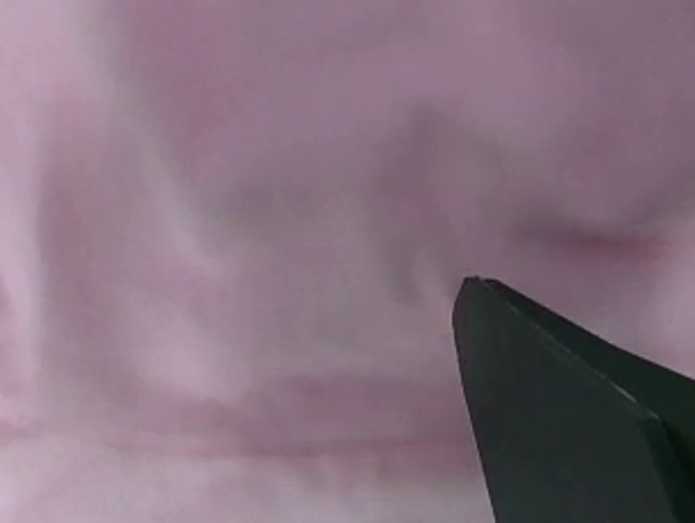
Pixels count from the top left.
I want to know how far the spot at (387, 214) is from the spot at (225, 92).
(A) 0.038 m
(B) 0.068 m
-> A
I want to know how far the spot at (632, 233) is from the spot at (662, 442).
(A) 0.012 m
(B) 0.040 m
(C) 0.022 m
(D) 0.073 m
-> D
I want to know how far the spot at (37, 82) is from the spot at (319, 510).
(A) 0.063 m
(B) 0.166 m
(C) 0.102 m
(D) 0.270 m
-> C
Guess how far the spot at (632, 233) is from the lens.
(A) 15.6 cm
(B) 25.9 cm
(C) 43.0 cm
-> A
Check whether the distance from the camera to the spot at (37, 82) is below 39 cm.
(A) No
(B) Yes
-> B
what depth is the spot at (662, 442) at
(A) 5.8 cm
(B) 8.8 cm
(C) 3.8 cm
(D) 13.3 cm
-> B
